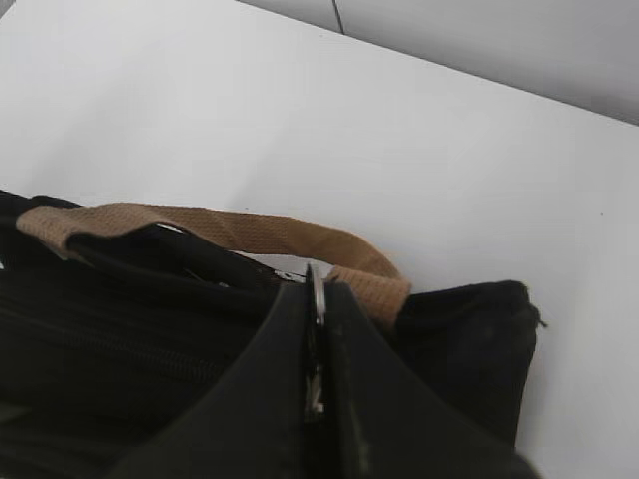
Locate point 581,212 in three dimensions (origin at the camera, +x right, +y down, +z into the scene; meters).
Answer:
(0.166, -0.006, 0.316)

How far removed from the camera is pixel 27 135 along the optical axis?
483mm

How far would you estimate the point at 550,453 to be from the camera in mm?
275

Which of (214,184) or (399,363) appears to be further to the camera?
(214,184)

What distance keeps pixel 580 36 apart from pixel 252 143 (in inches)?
10.00

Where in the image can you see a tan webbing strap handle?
(229, 233)

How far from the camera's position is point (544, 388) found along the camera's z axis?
11.30 inches

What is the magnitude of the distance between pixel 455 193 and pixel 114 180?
11.49 inches

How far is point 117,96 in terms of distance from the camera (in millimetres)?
472

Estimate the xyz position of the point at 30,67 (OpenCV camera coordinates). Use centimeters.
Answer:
(-30.6, -16.2, 51.8)

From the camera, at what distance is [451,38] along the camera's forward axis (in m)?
0.41

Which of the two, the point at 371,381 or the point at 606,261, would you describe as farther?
the point at 606,261

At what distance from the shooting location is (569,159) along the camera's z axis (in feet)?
1.08

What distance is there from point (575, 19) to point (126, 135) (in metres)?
0.37

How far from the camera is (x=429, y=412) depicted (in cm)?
6.9

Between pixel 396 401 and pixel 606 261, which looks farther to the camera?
pixel 606 261

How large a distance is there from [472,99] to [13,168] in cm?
42.1

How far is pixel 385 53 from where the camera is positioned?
0.41m
